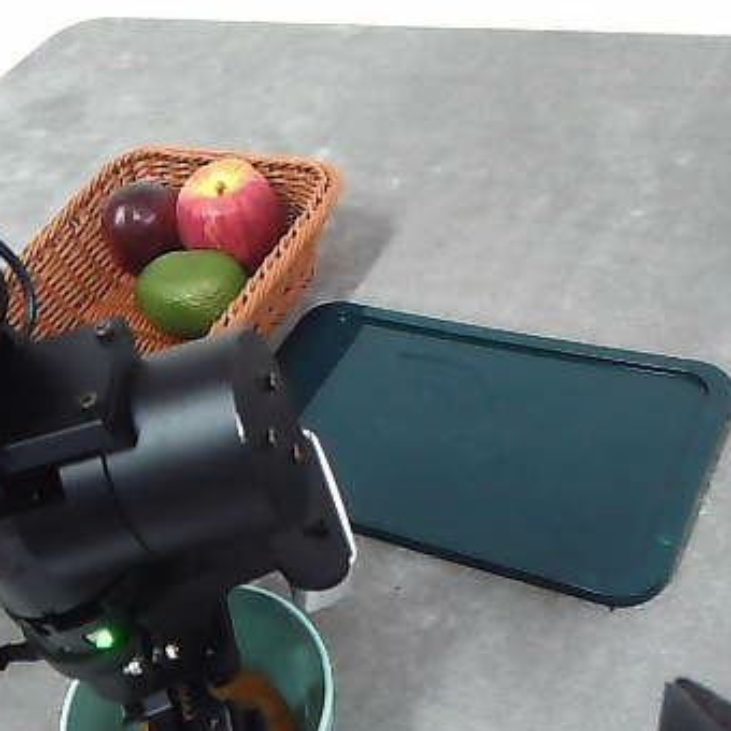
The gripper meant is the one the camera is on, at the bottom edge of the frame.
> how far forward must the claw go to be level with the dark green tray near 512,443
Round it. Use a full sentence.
Along the tool axis, the dark green tray near 512,443 sits beyond the tool tip by 40 centimetres.
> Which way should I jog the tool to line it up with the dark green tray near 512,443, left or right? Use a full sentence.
Compared with the jaws, the dark green tray near 512,443 is off to the right.
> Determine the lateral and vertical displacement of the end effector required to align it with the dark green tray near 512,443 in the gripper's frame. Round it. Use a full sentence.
Move the gripper 11 centimetres to the right and 10 centimetres down.
